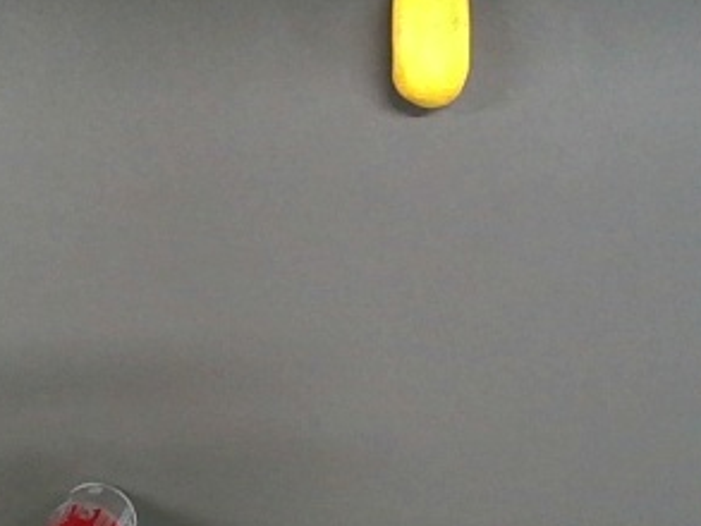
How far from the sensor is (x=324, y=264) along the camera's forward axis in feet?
1.902

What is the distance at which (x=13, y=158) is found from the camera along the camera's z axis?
22.07 inches

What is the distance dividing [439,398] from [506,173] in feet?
0.477

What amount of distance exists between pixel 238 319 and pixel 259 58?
0.522 ft

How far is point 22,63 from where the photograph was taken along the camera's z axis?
552mm

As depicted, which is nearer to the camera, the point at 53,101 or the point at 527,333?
the point at 53,101

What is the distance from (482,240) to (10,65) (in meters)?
0.302

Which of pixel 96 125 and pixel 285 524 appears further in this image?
pixel 285 524

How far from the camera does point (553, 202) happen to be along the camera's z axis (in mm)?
577

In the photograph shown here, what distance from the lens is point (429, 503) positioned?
61.1cm

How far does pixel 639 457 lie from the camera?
611mm

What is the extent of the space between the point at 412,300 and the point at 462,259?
0.039m

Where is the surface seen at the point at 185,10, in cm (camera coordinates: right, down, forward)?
(-9.7, -14.9, 54.9)

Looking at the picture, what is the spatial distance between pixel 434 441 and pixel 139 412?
0.186 metres

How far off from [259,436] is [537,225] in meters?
0.215

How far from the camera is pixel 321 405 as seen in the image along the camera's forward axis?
59.6cm

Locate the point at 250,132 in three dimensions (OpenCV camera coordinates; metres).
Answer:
(-0.060, -0.078, 0.564)

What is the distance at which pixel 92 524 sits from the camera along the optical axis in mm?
553

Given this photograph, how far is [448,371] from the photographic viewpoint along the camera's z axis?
1.955ft

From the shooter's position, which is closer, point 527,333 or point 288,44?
point 288,44

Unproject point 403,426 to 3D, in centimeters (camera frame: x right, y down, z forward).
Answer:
(3.2, 10.3, 60.1)
